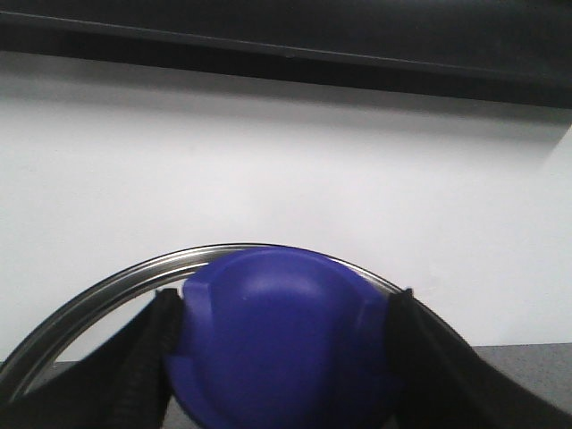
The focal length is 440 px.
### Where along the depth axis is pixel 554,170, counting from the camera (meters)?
It's 0.448 meters away.

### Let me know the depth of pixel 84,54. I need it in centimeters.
Close to 27.6 centimeters.

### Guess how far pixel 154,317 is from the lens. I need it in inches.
The camera is 3.6 inches from pixel 154,317.

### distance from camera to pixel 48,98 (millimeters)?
Close to 332 millimeters.

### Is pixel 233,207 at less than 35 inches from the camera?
yes

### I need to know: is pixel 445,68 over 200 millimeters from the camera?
yes

